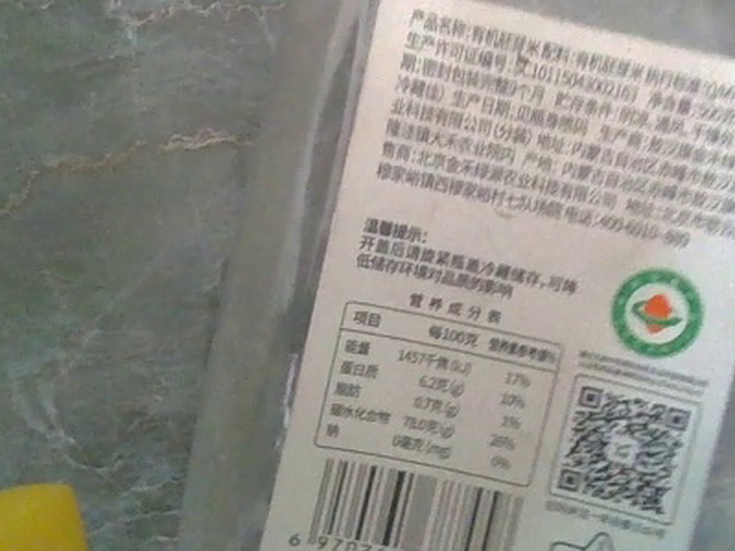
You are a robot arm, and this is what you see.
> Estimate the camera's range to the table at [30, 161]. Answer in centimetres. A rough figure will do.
16
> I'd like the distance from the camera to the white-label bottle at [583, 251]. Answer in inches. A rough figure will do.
5
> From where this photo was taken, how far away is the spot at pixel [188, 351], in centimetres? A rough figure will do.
16
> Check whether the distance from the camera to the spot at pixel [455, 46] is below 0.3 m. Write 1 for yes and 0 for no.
1
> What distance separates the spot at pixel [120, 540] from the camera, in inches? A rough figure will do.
7
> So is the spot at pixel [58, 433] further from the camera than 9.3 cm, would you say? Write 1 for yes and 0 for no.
1
